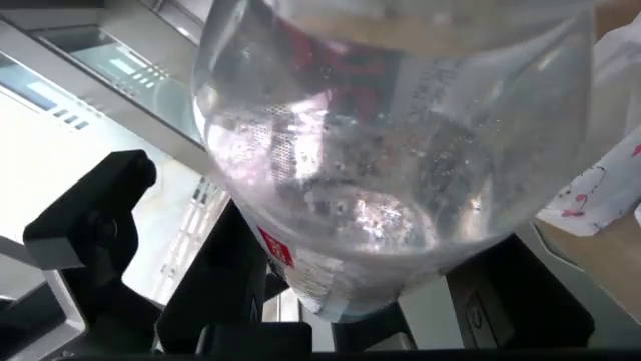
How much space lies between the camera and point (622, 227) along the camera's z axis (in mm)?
450

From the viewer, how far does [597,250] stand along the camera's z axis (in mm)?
457

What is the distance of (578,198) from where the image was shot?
1.436 feet

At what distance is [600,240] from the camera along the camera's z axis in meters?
0.462

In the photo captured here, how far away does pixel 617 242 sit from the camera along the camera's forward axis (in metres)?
0.445

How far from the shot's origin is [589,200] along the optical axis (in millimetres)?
432
